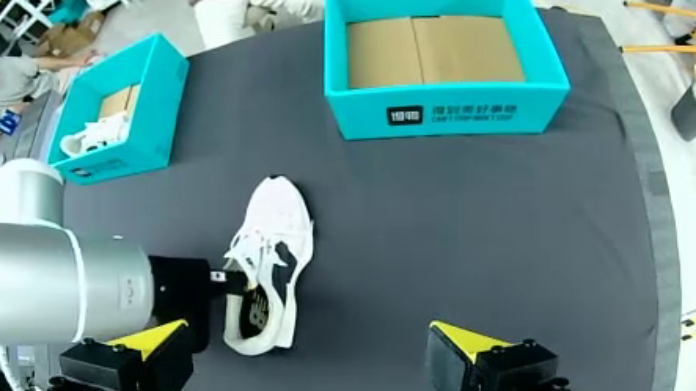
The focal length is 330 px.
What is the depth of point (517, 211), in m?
0.457
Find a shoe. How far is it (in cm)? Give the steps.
Location: (274, 241)
Endpoints: (246, 353), (285, 178)
Span in the image = √((285 - 246)² + (353 - 178)²) = 179 px
Physical span ≈ 28.1 cm
Distance = focal length × physical span / span in the image = 330 × 28.1 / 179 = 51.8 cm
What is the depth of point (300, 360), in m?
0.498
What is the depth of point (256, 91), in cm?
66.7
